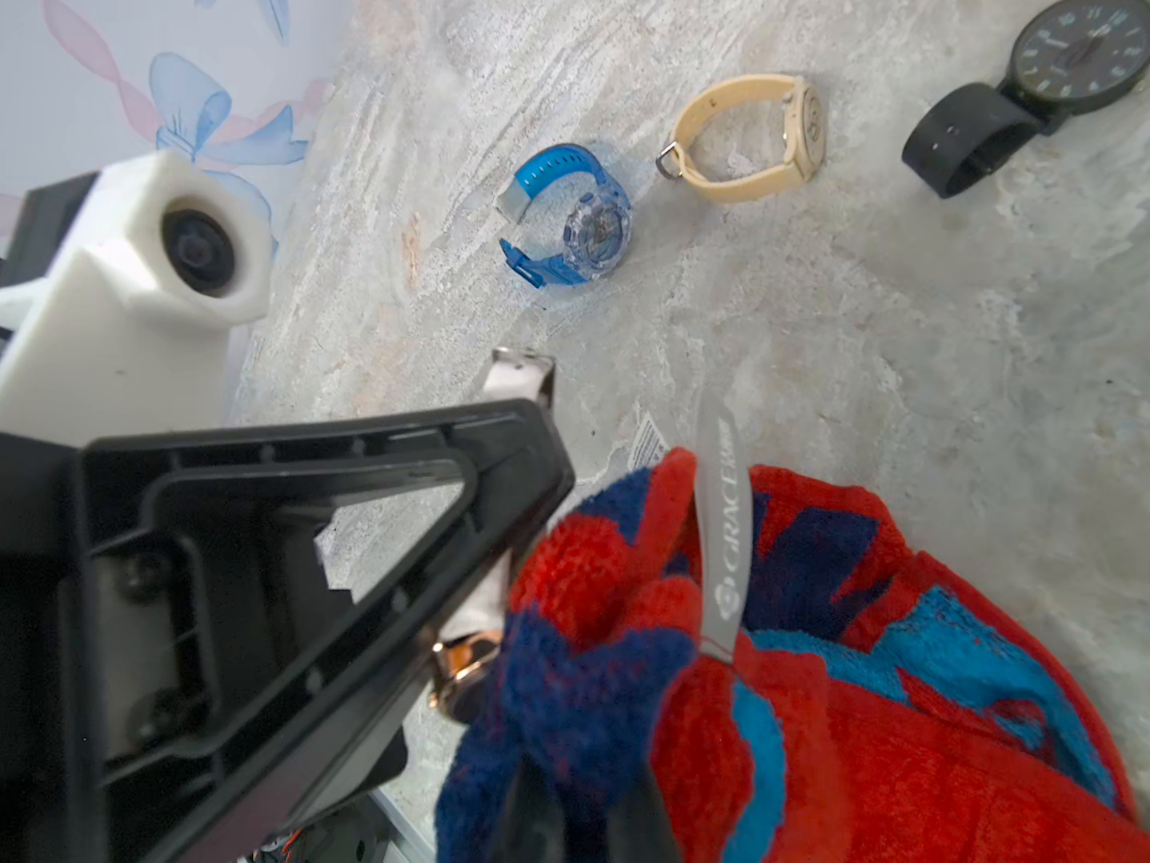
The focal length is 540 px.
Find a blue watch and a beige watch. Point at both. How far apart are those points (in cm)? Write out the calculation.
Blue watch: pixel (599, 222), depth: about 26.8 cm
Beige watch: pixel (786, 90), depth: about 23.6 cm
Gap in the image plane: about 9.3 cm
Depth gap = 26.8 - 23.6 = 3.2 cm
Straight-line distance = sqrt(gap in the image plane^2 + depth gap^2) = sqrt(9.3^2 + 3.2^2) = 9.8 cm
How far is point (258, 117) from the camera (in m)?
0.534
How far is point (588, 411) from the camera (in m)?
0.285
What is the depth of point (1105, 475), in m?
0.172
